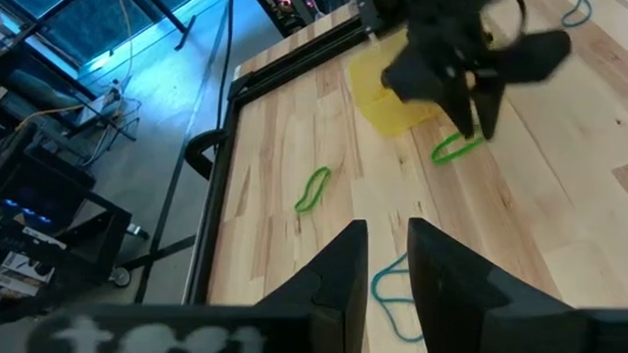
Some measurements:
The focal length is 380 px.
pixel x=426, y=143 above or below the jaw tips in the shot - above
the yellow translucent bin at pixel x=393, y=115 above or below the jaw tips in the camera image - above
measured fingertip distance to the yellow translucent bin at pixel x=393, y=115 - 39.2 cm
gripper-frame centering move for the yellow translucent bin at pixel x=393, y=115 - right 3.7 cm; down 4.5 cm
